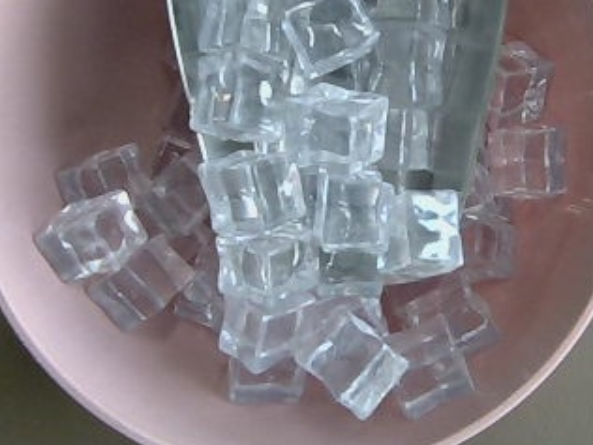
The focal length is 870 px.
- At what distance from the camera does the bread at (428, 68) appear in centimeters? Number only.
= bread not found
- What's the z-distance of the pink ice bowl at (17, 130) from the camera in centimeters? Number only.
= 28.1
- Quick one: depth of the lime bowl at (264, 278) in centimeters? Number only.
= not found
